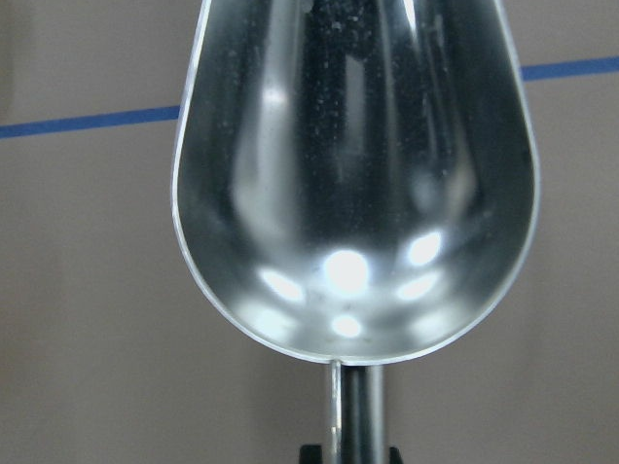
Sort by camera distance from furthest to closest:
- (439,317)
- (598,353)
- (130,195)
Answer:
1. (130,195)
2. (598,353)
3. (439,317)

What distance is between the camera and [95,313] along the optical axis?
33.2 centimetres

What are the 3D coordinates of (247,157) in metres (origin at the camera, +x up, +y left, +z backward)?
(0.033, 0.027, -0.195)

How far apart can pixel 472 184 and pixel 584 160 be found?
0.520 feet

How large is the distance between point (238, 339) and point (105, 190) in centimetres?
14.8

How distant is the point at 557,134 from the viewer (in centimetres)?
29.7

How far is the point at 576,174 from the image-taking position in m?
0.295

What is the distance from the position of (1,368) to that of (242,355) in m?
0.187

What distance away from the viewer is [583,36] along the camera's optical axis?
11.70 inches

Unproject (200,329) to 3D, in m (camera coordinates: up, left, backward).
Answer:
(-0.069, 0.078, -0.322)

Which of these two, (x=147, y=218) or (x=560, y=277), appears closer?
(x=560, y=277)

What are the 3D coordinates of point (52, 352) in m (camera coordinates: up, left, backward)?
(-0.090, 0.191, -0.335)

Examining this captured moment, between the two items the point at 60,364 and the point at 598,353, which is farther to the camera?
the point at 60,364

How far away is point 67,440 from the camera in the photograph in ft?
1.087

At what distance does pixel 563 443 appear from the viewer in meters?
0.290

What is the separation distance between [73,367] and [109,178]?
142mm

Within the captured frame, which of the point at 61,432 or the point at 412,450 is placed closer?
the point at 412,450

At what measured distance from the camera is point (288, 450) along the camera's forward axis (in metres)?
0.312

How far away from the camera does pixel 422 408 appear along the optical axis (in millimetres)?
301

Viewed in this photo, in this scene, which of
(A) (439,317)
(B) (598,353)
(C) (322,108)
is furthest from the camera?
(B) (598,353)

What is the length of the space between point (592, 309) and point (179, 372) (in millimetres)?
283

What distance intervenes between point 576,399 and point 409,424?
0.357 ft

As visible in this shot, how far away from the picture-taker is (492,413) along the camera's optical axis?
296 millimetres
